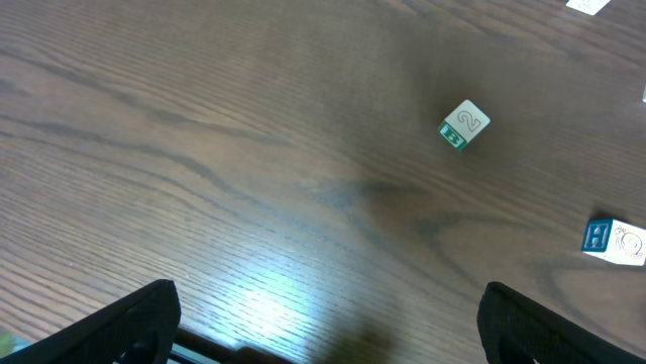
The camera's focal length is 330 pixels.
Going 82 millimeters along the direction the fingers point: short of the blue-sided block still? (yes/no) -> yes
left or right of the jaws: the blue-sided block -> right
